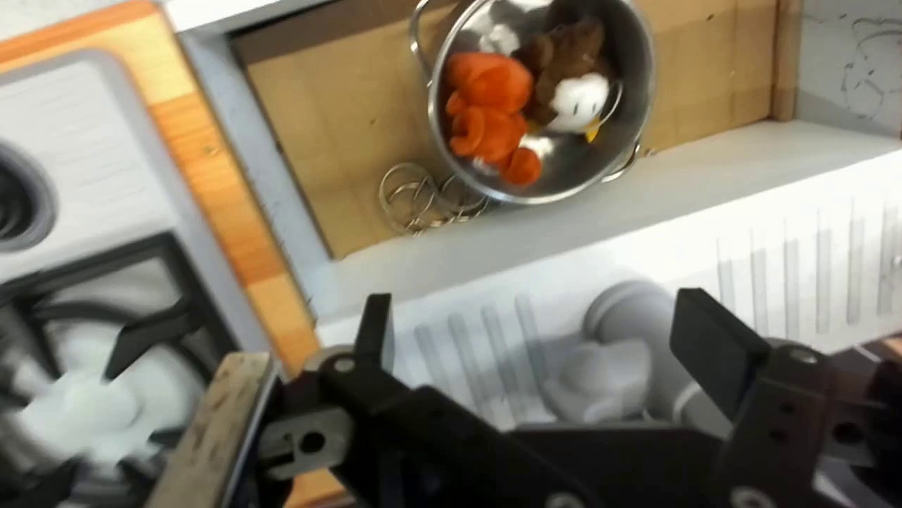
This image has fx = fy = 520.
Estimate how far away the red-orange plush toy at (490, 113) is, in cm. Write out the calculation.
Physical size ≈ 6.1 cm
Opposite edges: (485, 53), (496, 167)
Apparent size = √((496 − 485)² + (167 − 53)²) = 115 px
Depth = focal length × physical size / apparent size = 520 × 6.1 / 115 = 27.6 cm
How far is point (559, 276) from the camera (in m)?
0.269
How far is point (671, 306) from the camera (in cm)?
25.3
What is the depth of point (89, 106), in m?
0.200
